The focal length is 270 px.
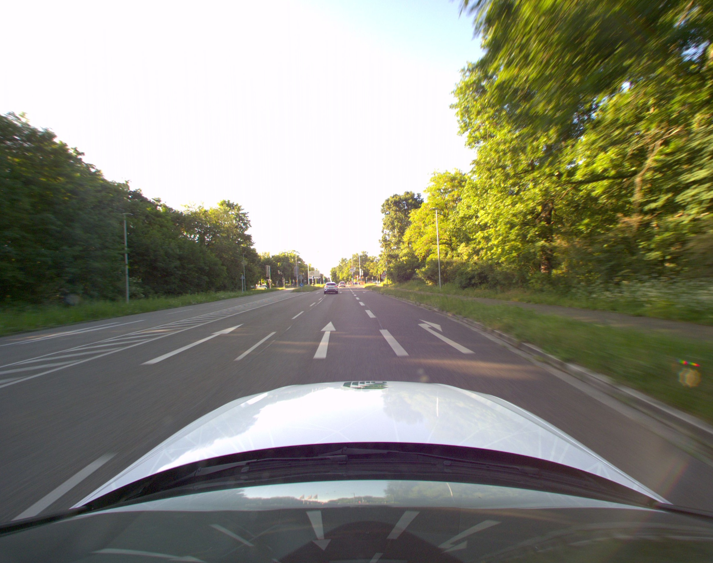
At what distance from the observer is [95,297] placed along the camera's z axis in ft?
70.6

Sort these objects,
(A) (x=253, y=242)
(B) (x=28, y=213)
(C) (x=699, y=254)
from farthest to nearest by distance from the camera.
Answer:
(A) (x=253, y=242)
(B) (x=28, y=213)
(C) (x=699, y=254)

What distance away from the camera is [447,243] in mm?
33030

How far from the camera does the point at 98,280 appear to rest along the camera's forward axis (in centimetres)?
2144

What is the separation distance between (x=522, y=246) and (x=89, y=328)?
70.8 ft

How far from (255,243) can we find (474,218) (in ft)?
205

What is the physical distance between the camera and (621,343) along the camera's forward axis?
417 cm

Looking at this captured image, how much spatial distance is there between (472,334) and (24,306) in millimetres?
25827

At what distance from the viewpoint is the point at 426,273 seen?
1332 inches

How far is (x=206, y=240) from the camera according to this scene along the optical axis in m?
51.0

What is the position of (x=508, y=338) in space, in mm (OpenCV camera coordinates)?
(3655, 1437, 6624)

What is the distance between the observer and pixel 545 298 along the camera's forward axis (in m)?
12.6

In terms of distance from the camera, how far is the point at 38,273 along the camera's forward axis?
57.3 feet

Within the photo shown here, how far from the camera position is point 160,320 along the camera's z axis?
1271 cm

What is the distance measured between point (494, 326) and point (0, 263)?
2599 centimetres

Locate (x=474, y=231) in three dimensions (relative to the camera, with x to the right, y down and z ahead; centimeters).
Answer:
(793, -337, 1864)

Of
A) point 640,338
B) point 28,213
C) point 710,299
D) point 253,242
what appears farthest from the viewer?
point 253,242

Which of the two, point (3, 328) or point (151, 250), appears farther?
point (151, 250)

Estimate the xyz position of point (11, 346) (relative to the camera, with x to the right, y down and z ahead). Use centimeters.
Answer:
(-1073, 201, 817)

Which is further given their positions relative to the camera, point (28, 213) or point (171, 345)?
point (28, 213)

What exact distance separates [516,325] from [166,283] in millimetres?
38351

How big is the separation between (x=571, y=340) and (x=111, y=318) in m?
22.2

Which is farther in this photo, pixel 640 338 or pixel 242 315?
pixel 242 315
